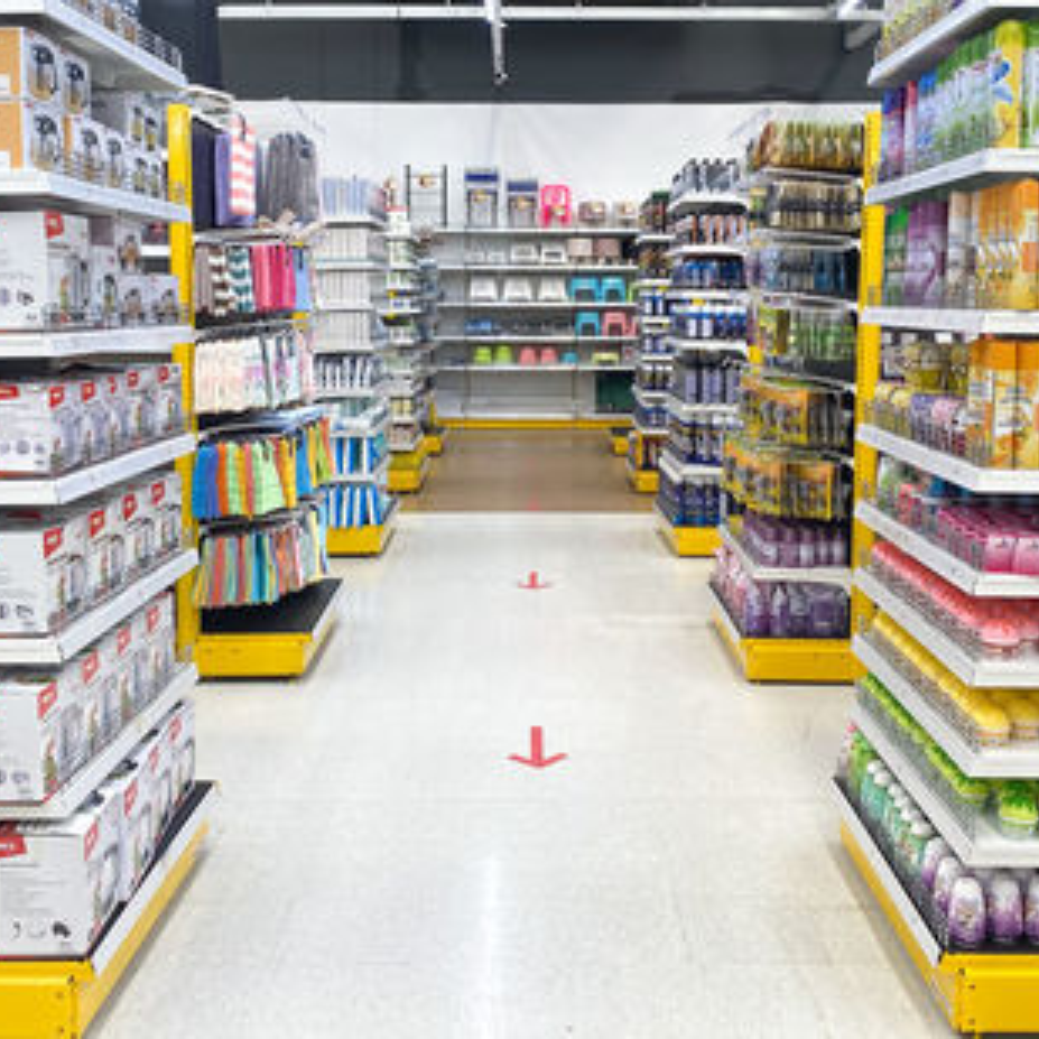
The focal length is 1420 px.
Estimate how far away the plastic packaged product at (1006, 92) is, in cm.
289.5
